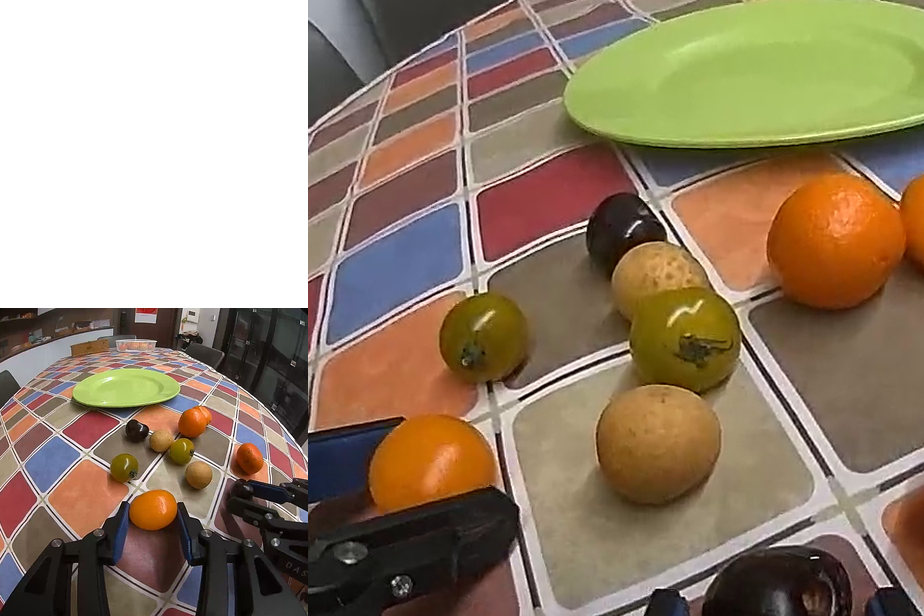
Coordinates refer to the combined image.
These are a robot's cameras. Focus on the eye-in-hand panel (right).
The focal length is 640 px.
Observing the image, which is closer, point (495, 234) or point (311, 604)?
point (311, 604)

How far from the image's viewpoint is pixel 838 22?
350 millimetres

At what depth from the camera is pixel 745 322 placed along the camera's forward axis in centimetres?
18.6

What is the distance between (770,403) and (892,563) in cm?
5.4

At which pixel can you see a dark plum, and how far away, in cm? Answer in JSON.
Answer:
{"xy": [776, 610], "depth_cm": 9.8}

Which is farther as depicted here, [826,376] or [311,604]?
[826,376]

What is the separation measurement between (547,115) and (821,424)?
0.873 feet

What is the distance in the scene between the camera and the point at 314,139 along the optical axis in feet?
1.703

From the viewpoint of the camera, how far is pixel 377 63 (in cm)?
108.6

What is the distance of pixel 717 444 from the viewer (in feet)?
0.470

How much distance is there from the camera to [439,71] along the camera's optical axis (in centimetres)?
53.8

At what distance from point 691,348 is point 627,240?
0.061 m

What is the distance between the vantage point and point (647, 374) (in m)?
0.166

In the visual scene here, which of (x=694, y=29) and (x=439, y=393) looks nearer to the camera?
(x=439, y=393)

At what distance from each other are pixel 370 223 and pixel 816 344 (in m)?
0.248

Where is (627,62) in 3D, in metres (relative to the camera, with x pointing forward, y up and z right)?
(0.350, 0.140, 0.000)

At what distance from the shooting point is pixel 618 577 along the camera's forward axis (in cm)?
13.6

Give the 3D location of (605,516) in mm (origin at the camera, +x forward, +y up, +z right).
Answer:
(149, -50, -4)
